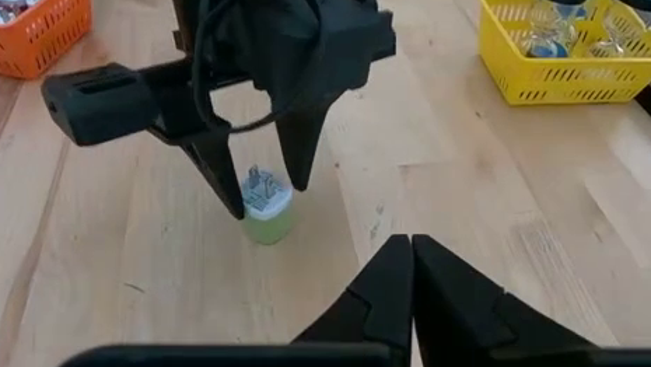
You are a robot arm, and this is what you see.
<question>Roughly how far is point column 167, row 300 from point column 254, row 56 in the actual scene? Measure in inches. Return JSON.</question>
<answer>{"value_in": 5.9}</answer>
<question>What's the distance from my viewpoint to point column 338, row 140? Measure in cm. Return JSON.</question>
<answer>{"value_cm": 35.7}</answer>
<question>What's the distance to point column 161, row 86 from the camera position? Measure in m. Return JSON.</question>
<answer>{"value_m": 0.215}</answer>
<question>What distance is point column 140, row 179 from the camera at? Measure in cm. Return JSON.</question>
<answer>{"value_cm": 32.5}</answer>
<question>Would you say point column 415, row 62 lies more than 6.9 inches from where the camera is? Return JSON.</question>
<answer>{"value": true}</answer>
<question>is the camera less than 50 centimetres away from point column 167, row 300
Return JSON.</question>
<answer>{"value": true}</answer>
